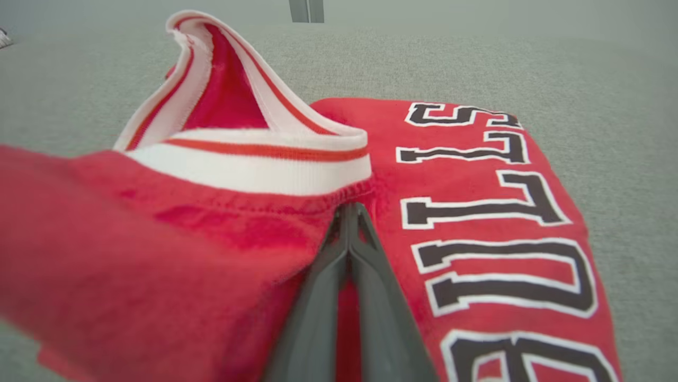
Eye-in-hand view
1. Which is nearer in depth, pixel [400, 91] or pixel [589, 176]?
pixel [589, 176]
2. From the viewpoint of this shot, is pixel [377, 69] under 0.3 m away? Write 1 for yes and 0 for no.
1
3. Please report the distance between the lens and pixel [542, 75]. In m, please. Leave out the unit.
0.22
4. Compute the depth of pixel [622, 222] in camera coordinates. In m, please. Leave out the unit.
0.13
